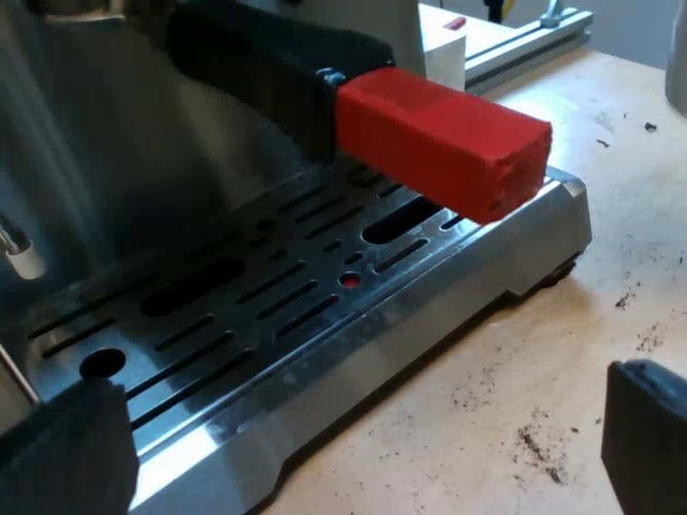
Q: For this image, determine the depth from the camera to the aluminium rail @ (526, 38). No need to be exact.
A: 63 centimeters
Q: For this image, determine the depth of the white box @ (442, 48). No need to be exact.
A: 48 centimeters
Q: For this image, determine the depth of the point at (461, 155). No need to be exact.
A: 12 centimeters
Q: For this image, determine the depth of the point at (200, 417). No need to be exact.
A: 25 centimeters
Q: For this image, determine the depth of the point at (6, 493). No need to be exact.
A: 8 centimeters
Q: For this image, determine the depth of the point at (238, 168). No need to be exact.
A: 36 centimeters
